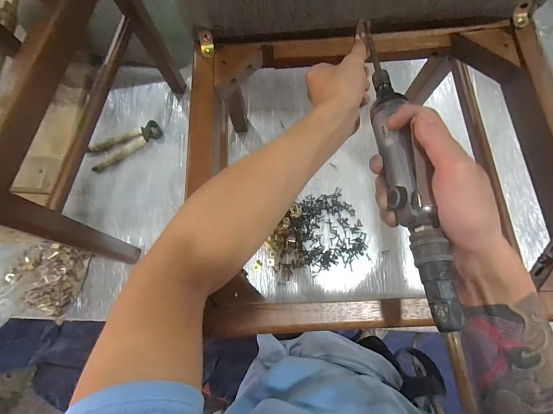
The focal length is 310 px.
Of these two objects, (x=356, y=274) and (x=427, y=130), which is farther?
(x=356, y=274)

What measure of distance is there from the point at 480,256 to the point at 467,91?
0.39 meters

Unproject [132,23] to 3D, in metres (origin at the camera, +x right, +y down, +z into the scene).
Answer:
(-0.276, -0.351, 0.584)

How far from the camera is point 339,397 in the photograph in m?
0.33

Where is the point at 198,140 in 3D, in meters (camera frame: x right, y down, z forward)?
(-0.088, -0.076, 0.346)

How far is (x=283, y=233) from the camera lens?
2.366 feet

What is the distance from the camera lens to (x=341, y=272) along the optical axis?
2.317 feet

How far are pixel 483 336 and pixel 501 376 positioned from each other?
0.116ft

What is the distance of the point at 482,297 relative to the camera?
244 millimetres

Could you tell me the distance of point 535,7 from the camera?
36.8cm

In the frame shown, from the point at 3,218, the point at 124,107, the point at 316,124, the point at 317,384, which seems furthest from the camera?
the point at 124,107

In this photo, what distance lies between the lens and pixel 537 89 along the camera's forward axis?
1.156 feet

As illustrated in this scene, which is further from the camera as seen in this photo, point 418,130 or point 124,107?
point 124,107

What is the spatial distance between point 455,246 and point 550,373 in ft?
0.39

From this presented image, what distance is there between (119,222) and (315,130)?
62.4 centimetres

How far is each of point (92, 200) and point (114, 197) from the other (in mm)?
64

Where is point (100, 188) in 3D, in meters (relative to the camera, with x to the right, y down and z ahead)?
(-0.449, -0.049, 0.781)

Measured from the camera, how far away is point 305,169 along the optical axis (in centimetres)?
31.0

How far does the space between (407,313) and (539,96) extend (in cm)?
29.3

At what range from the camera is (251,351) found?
53.7 centimetres

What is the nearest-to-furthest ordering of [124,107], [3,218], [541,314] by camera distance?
[541,314], [3,218], [124,107]

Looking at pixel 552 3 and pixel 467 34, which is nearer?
pixel 467 34

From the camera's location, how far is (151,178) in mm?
766
